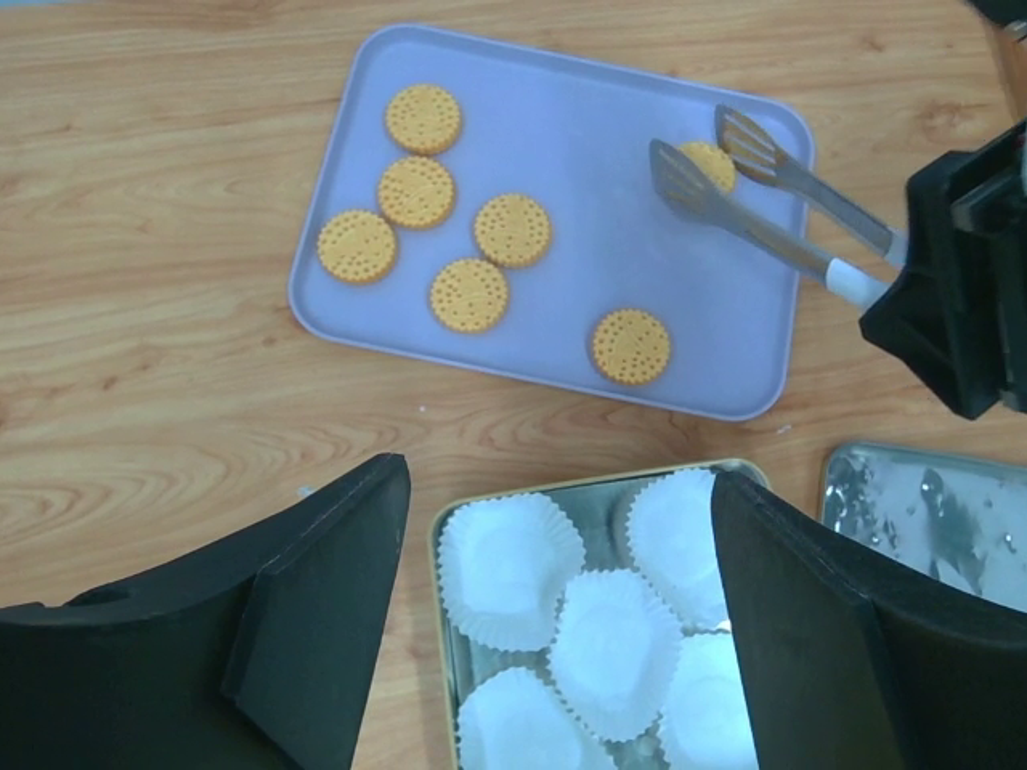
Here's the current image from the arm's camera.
Q1. After trading the spots of the cookies and the silver lid, which way would the cookies have moved in the picture, right or left?
A1. right

Q2. To get the silver lid out of the picture by the longest sideways route, do I slide it right or left?
A2. left

Q3. Which side of the photo, top or bottom, should a crop start from so that the cookies disappears before the silver lid?
A3. top

